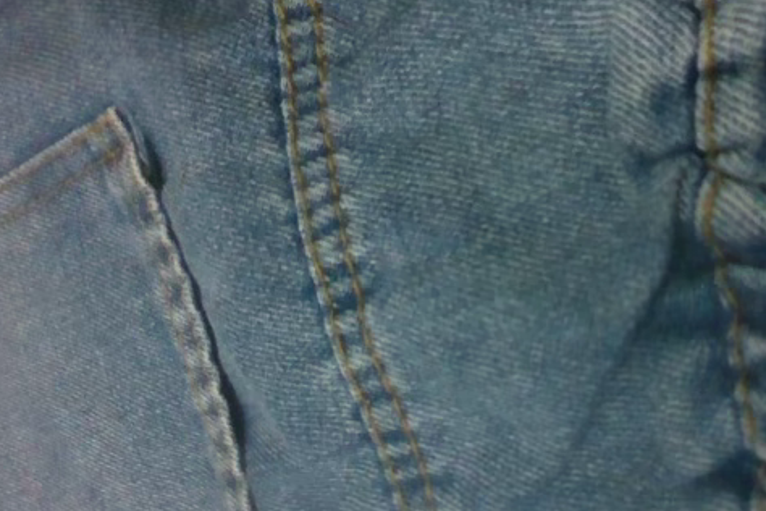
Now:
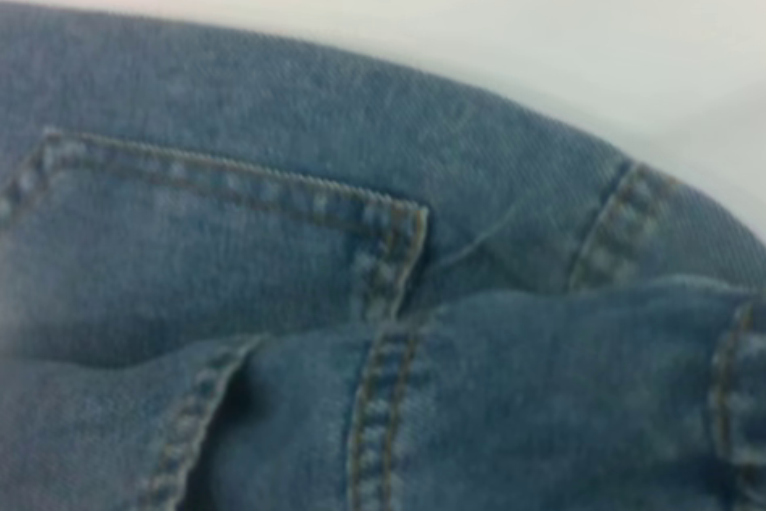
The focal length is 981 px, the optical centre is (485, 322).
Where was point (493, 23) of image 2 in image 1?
out of view
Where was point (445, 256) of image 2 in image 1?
out of view
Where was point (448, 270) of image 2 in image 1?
out of view
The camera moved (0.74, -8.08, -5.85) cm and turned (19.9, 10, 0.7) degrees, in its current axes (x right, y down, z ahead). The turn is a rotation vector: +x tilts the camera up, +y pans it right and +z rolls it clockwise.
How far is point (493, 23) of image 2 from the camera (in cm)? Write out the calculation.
Match in image 1: out of view, so can't triangulate
Depth by eye ≈ 21.6 cm
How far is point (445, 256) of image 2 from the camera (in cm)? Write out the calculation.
Match in image 1: out of view, so can't triangulate
Depth by eye ≈ 20.6 cm
